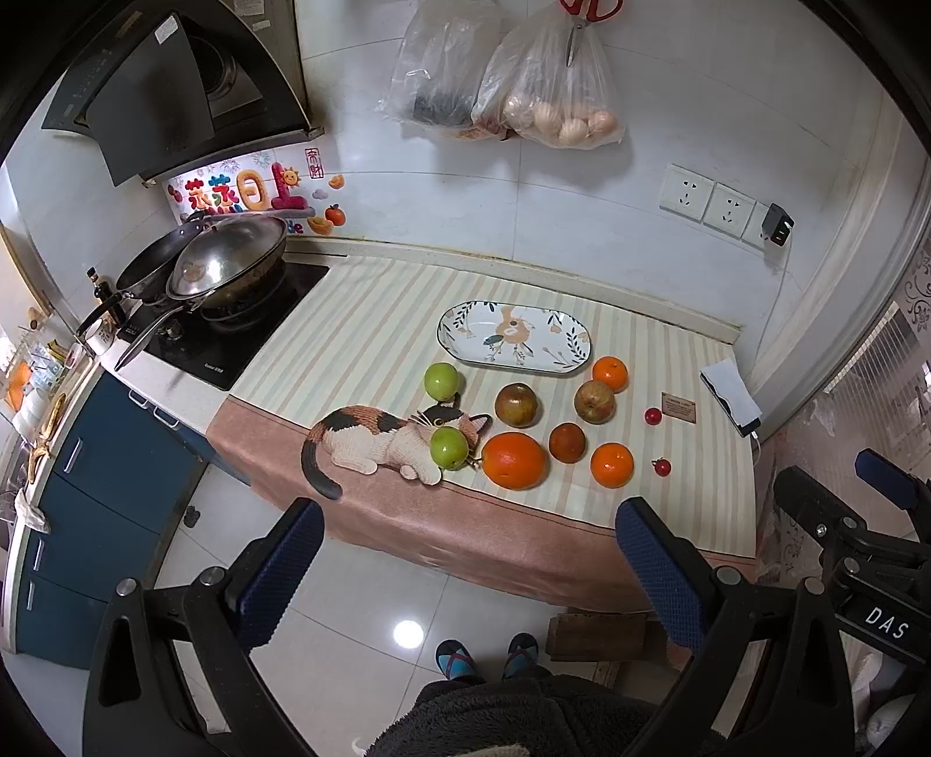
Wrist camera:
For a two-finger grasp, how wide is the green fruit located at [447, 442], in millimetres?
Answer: Around 53 millimetres
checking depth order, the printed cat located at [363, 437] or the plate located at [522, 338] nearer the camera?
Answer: The printed cat
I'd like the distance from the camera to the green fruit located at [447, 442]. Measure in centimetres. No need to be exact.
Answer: Around 49 centimetres
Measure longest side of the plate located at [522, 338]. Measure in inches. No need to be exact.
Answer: Around 11 inches
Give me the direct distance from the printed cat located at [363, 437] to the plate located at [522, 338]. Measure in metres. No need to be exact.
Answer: Around 0.33 metres
